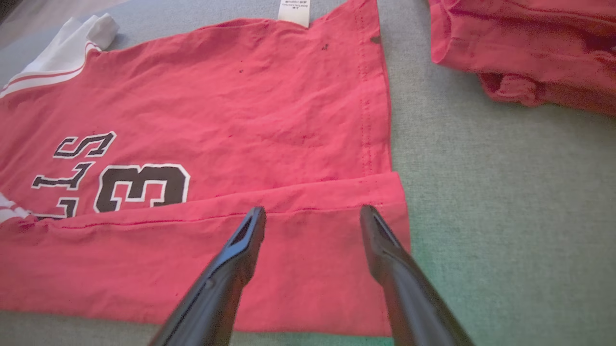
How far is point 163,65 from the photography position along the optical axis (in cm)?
21.8

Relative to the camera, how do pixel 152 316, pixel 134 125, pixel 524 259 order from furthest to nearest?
pixel 134 125, pixel 152 316, pixel 524 259

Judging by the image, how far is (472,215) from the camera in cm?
13.5

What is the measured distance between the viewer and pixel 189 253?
15.4cm

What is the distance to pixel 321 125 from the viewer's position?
0.551 ft

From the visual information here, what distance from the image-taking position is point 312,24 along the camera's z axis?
0.207m

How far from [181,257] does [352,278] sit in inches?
4.31

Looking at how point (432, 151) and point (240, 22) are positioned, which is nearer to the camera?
point (432, 151)

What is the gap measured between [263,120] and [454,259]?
0.508 ft

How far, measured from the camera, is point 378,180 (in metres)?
0.137

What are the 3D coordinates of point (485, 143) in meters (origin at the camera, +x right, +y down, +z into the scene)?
(0.110, -0.030, 0.145)

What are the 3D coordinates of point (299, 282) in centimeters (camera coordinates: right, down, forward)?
(-0.5, 5.2, 13.7)

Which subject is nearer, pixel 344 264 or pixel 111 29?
pixel 344 264

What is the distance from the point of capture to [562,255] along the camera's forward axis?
0.121m

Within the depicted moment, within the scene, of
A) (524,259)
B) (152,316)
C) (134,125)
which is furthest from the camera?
(134,125)

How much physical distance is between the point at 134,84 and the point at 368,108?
0.730 feet

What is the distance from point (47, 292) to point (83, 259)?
3.4 cm

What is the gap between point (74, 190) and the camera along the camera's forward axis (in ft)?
0.607

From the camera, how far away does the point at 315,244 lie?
0.455 feet

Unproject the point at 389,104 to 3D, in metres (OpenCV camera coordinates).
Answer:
(0.055, -0.060, 0.162)

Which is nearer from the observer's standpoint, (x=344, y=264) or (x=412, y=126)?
(x=344, y=264)

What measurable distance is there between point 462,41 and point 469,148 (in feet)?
0.203

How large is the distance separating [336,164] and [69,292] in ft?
0.676
